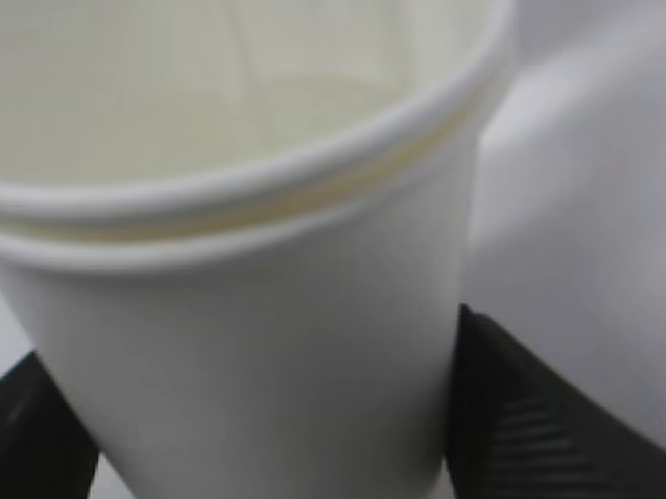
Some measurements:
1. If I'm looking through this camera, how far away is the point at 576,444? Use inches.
3.3
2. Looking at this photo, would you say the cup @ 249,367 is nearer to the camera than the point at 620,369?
Yes
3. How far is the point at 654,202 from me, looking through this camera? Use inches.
8.1
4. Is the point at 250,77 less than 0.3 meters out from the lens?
Yes
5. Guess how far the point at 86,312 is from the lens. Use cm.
6.8
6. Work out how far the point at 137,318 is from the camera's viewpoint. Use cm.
6.8
